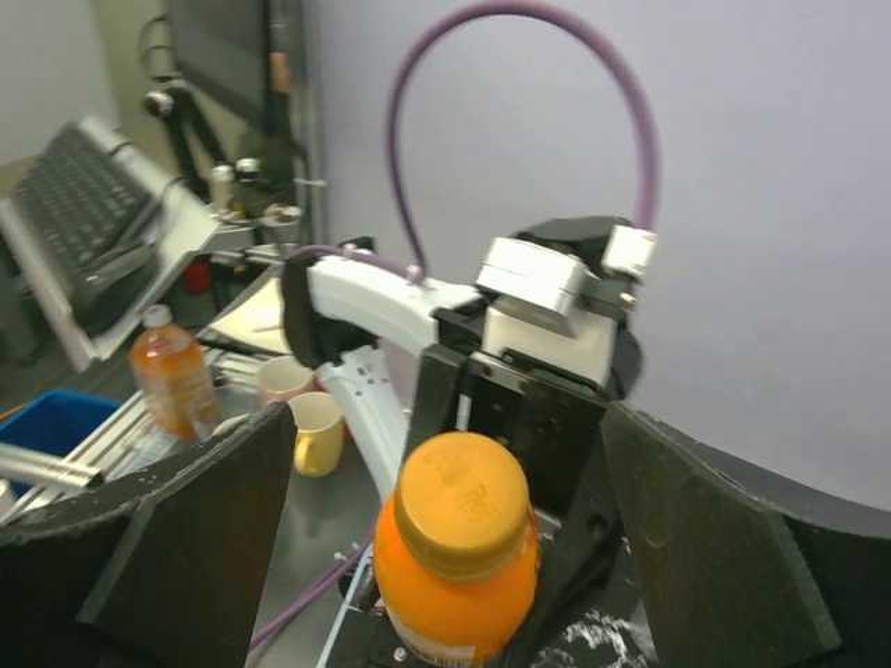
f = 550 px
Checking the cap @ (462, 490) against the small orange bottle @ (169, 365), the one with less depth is the cap.
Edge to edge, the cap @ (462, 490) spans 39 millimeters.
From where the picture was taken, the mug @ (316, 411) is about 751 millimeters away.
